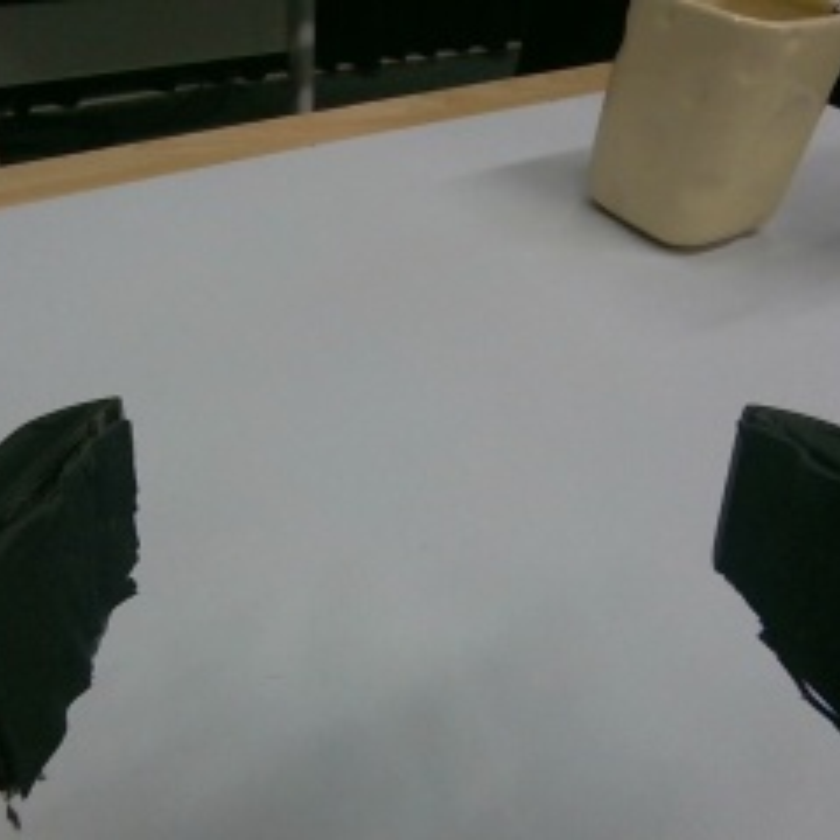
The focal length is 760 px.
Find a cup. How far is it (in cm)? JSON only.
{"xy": [726, 75], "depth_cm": 33.1}
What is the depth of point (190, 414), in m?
0.278
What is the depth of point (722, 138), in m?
0.347
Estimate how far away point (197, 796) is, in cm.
17.9
